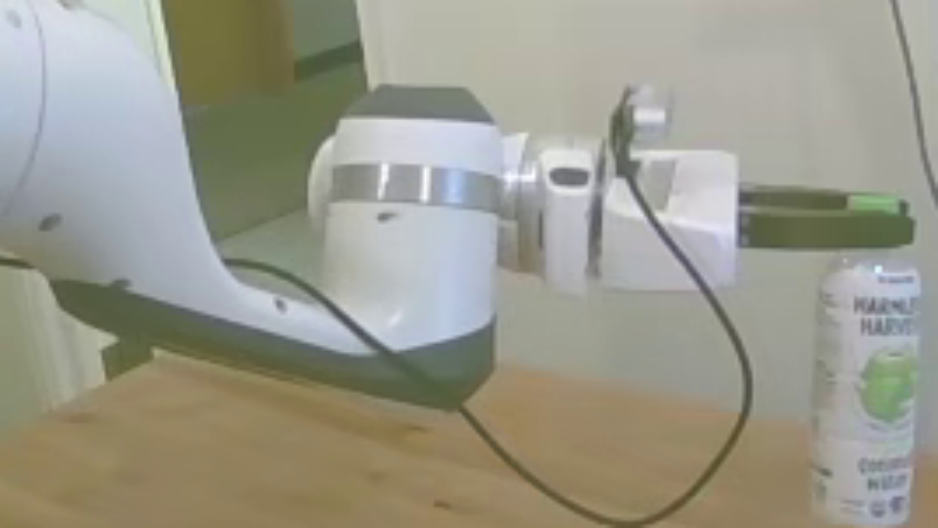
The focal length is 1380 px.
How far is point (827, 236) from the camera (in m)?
0.784
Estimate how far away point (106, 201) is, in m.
0.600
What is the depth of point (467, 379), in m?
0.720
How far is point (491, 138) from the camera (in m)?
0.745
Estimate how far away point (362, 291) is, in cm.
71.7
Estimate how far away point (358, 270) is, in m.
0.721
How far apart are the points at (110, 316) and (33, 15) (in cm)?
13.9
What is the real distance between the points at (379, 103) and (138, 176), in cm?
16.5
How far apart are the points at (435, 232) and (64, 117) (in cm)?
21.4
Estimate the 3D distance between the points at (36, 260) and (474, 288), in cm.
22.7
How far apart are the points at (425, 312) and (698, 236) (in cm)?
14.8
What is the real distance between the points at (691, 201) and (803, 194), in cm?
8.8
